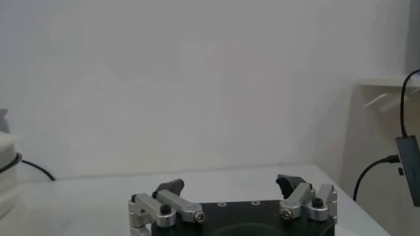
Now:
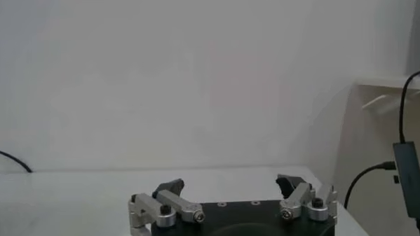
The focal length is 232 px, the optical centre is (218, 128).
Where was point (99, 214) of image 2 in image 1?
[126, 215]
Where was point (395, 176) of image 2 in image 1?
[399, 169]
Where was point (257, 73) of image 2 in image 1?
[264, 78]
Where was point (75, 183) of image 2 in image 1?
[97, 189]
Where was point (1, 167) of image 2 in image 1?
[27, 176]
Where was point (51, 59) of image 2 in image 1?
[72, 74]
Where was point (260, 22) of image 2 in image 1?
[265, 31]
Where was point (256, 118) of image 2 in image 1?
[265, 120]
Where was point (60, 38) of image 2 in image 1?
[80, 53]
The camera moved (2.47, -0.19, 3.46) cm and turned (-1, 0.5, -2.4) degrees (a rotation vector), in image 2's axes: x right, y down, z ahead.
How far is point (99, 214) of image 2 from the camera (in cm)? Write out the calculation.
In image 1: (126, 215)
Lens distortion: small
Without the rotation = (126, 215) rotated by (1, -0.5, 2.4) degrees = (121, 207)
Shift in x = 121 − 99 = 22 px
Pixels from centre = 121 − 218 = -97 px
Depth = (focal length × move right − pixels from centre × move ahead) / shift = (232 × 2.47 − (-97) × 3.46) / 22 = (573.04 − (-335.62)) / 22 = 908.66 / 22 = 41.3 cm
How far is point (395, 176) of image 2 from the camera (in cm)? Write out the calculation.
In image 1: (399, 169)
Lens distortion: small
Without the rotation = (399, 169) rotated by (1, -0.5, 2.4) degrees = (393, 172)
Shift in y = 172 − 176 = -4 px, too small to triangulate
Estimated depth ≈ 37.9 cm
